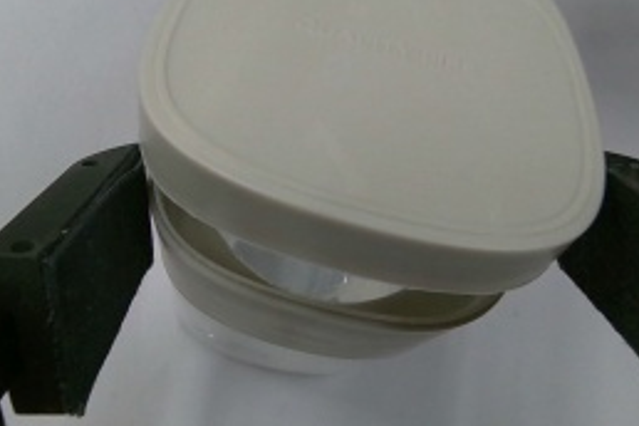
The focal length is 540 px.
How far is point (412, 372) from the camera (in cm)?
18.7
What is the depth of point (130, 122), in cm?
21.2
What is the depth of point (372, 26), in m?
0.084
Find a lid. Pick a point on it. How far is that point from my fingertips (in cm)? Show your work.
Where the fingertips would meet: at (350, 178), depth ≈ 11.2 cm
Lid: at (372, 82), depth ≈ 7.8 cm
Forward = object depth − fingertip depth = 7.8 − 11.2 = -3.4 cm
Right of the fingertips ≈ 0.0 cm
Down from the fingertips ≈ -1.4 cm
Distance = √(forward² + right² + down²) = √((-3.4)² + 0.0² + (-1.4)²) = 3.7 cm
